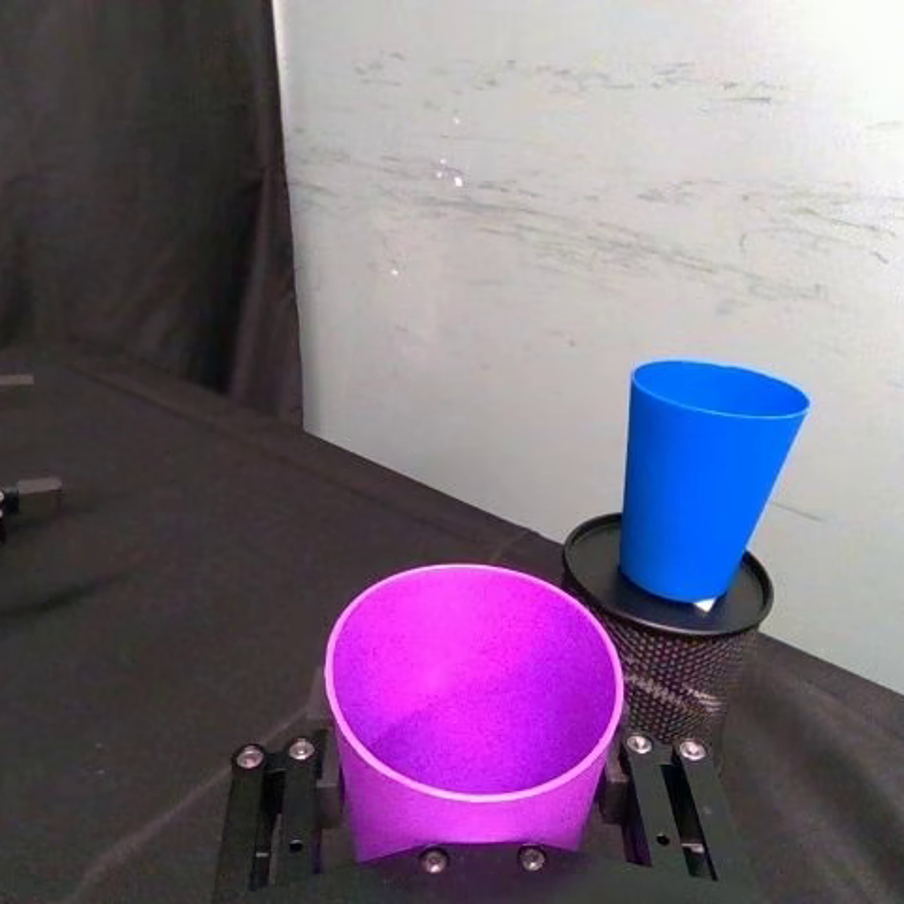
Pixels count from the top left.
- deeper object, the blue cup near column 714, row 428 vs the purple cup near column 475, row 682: blue cup
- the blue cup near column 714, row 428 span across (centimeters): 5.1
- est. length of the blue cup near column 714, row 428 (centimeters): 9.5
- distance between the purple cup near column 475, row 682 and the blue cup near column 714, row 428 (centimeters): 13.2
